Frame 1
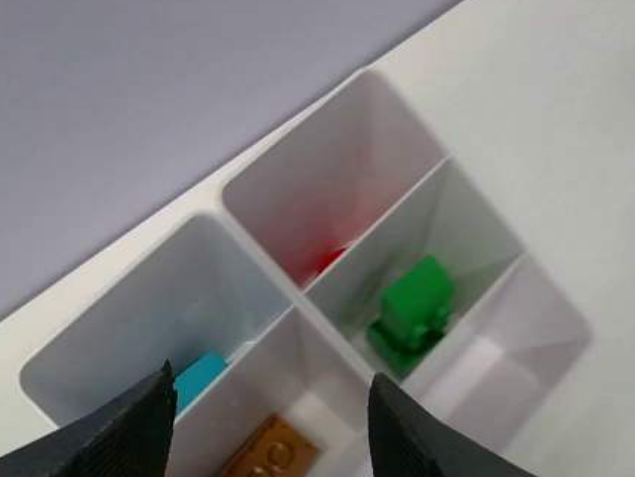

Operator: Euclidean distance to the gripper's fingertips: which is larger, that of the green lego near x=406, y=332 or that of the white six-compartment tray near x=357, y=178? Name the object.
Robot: The white six-compartment tray.
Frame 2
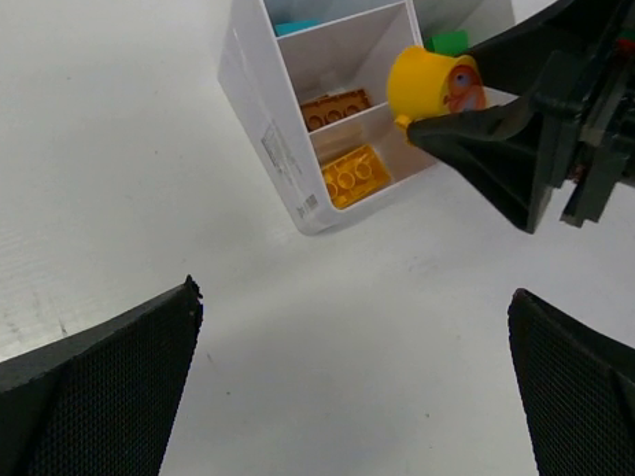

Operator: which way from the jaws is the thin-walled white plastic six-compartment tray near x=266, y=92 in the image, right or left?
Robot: Left.
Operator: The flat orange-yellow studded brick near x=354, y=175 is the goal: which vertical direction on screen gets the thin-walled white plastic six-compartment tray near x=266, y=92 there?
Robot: Down.
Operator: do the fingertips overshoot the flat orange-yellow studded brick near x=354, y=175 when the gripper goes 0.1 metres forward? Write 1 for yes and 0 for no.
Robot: 0
